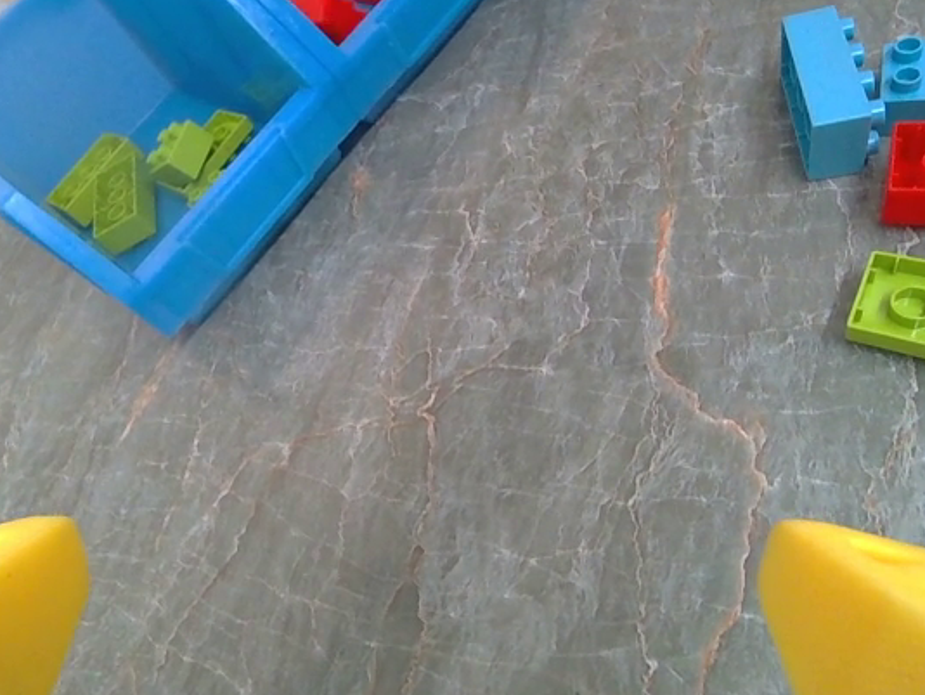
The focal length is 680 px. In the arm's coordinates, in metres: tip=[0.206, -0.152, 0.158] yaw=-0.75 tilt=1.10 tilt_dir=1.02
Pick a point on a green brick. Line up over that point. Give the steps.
Green brick: at (71, 196)
Where the gripper would land: (606, 672)
Gap right in the picture ≈ -0.297 m
Gap up in the picture ≈ 0.285 m
Picture right, in the arm's axes = (cos(yaw), sin(yaw)) = (cos(-0.75), sin(-0.75)) = (0.732, -0.682)
Picture up, in the arm's axes = (-sin(yaw), cos(yaw)) = (0.682, 0.732)
Move = gap right × picture right + gap up × picture up = -0.297 × (0.732, -0.682) + 0.285 × (0.682, 0.732) = (-0.023, 0.411) m
New position = tip + move = (0.206, -0.152) + (-0.023, 0.411) = (0.183, 0.259) m
Length of the move = √((-0.023)² + 0.411²) = 0.412 m
Lined up before the move (within 0.02 m)? 0.412 ≥ 0.02, so no
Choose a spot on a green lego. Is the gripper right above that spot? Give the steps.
Green lego: at (915, 304)
Where the gripper would land: (606, 672)
Gap right in the picture ≈ 0.119 m
Gap up in the picture ≈ 0.101 m
Picture right, in the arm's axes = (cos(yaw), sin(yaw)) = (cos(-0.75), sin(-0.75)) = (0.732, -0.682)
Picture up, in the arm's axes = (-sin(yaw), cos(yaw)) = (0.682, 0.732)
Move = gap right × picture right + gap up × picture up = 0.119 × (0.732, -0.682) + 0.101 × (0.682, 0.732) = (0.156, -0.007) m
New position = tip + move = (0.206, -0.152) + (0.156, -0.007) = (0.362, -0.159) m
Length of the move = √(0.156² + (-0.007)²) = 0.156 m
Lined up (within 0.02 m)? 0.156 ≥ 0.02, so no
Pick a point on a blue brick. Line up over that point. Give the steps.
Blue brick: at (839, 115)
Where the gripper would land: (606, 672)
Gap right in the picture ≈ 0.116 m
Gap up in the picture ≈ 0.169 m
Picture right, in the arm's axes = (cos(yaw), sin(yaw)) = (cos(-0.75), sin(-0.75)) = (0.732, -0.682)
Picture up, in the arm's axes = (-sin(yaw), cos(yaw)) = (0.682, 0.732)
Move = gap right × picture right + gap up × picture up = 0.116 × (0.732, -0.682) + 0.169 × (0.682, 0.732) = (0.200, 0.045) m
New position = tip + move = (0.206, -0.152) + (0.200, 0.045) = (0.406, -0.107) m
Length of the move = √(0.200² + 0.045²) = 0.205 m
Lined up before the move (within 0.02 m)? 0.205 ≥ 0.02, so no
